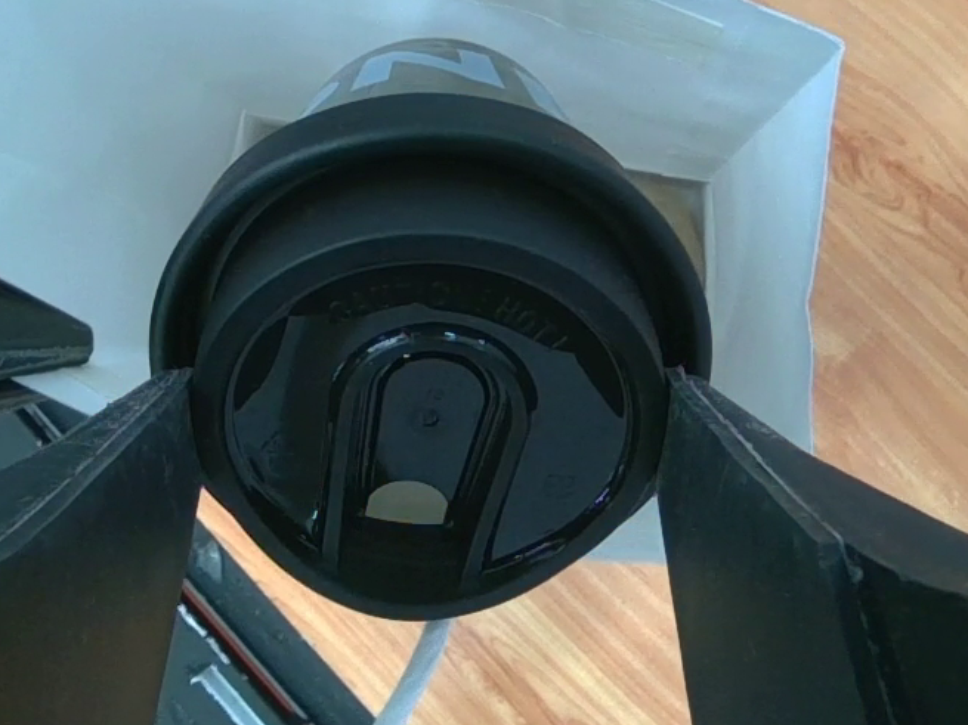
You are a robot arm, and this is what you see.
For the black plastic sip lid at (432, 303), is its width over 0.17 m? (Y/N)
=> N
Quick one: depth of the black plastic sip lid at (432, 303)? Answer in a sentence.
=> It's roughly 0.135 m from the lens.
